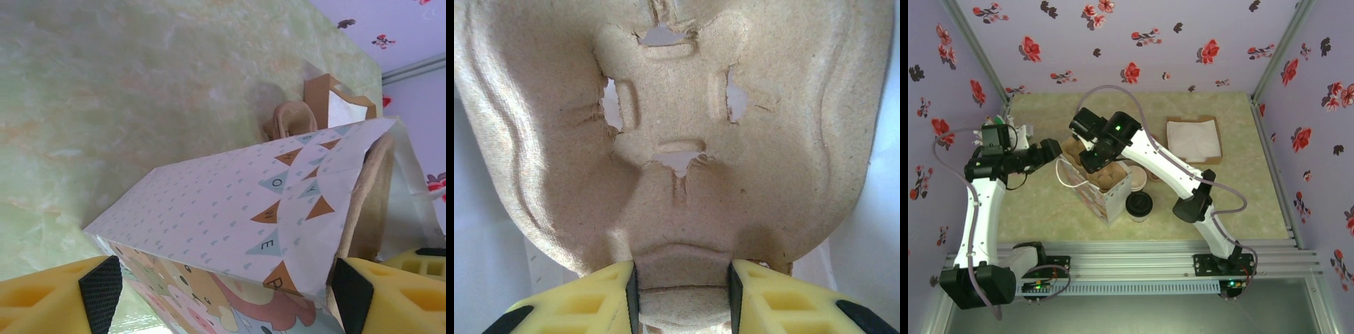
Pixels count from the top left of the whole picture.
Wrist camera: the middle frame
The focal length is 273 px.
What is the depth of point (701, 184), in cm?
9.9
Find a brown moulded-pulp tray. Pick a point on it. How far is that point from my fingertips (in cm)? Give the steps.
Where the fingertips would meet: pixel (683, 273), depth ≈ 9.3 cm
Brown moulded-pulp tray: pixel (677, 125), depth ≈ 10.2 cm
Ahead = object depth − fingertip depth = 10.2 − 9.3 = 0.9 cm
Right of the fingertips ≈ -0.2 cm
Down from the fingertips ≈ -5.2 cm
Distance = √(ahead² + right² + down²) = √(0.9² + (-0.2)² + (-5.2)²) = 5.3 cm
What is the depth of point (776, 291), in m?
0.070
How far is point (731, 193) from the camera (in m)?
0.099
